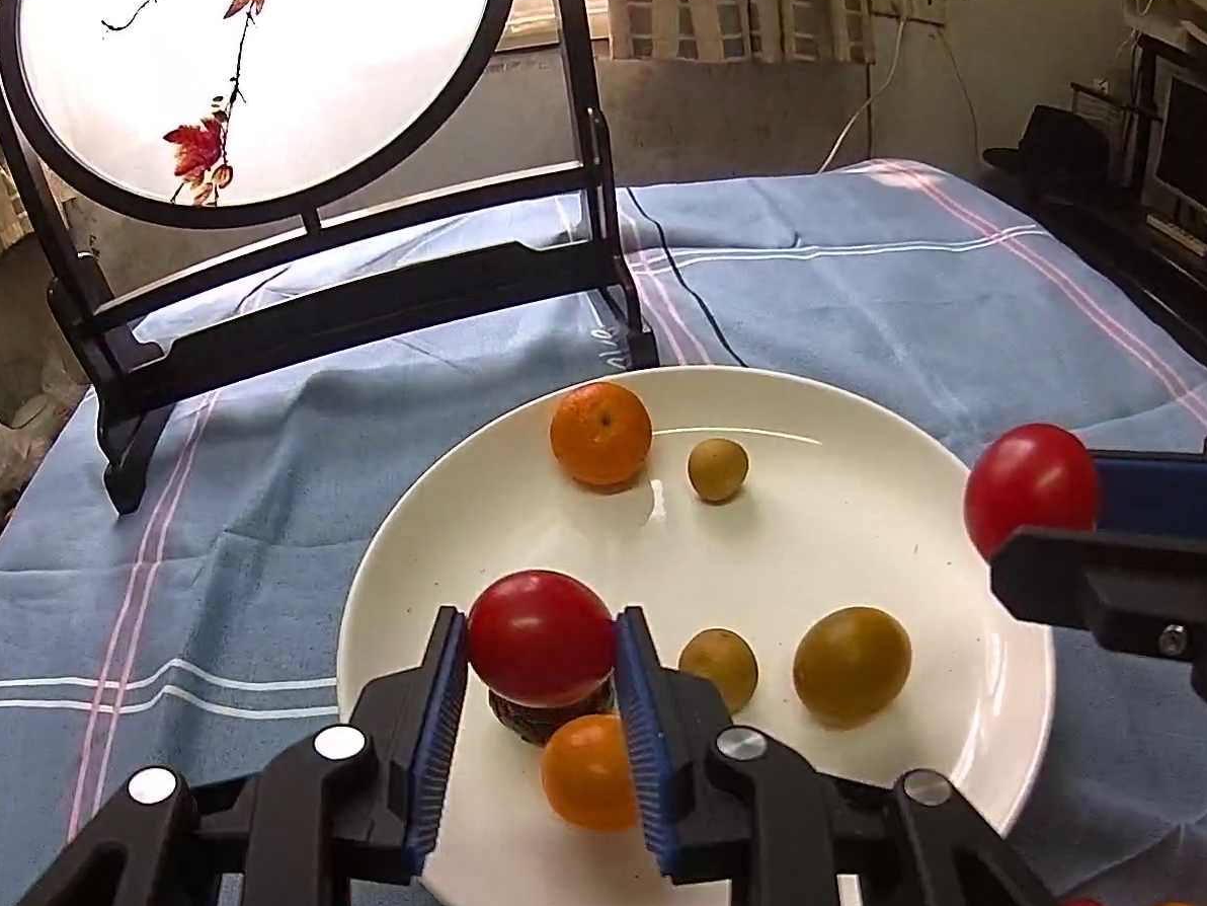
### If the orange fruit at (x=599, y=431) and the red tomato at (x=538, y=631) swapped places, would the orange fruit at (x=599, y=431) look smaller to the camera afterward?
no

### Would a gripper nudging the round white ceramic plate at (x=848, y=513) straight to the image's closest side edge push it left or right?
right

### If both were the same real size, which would look smaller in the photo: the red tomato at (x=538, y=631) or the orange fruit at (x=599, y=431)?
the orange fruit

